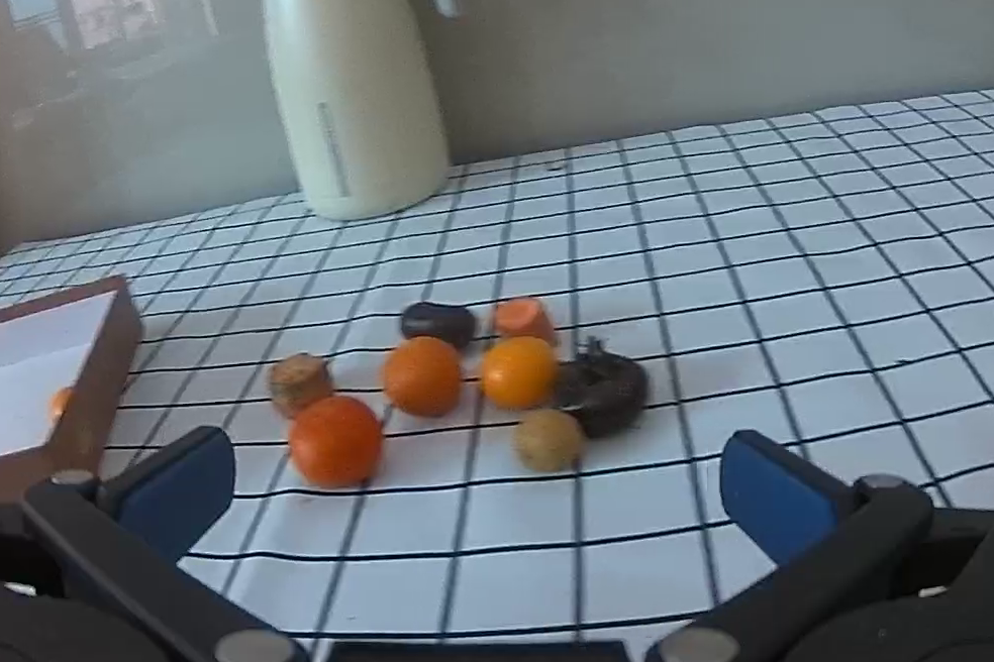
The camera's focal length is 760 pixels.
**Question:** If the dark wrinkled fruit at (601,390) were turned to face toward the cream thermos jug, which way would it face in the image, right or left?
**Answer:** left

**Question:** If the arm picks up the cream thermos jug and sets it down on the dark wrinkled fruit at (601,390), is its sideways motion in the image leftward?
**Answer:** no

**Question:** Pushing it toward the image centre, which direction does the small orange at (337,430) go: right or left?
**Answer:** right

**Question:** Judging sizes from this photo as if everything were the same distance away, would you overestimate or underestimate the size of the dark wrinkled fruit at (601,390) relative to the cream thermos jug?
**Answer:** overestimate

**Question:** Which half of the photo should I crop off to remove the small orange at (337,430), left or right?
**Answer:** left

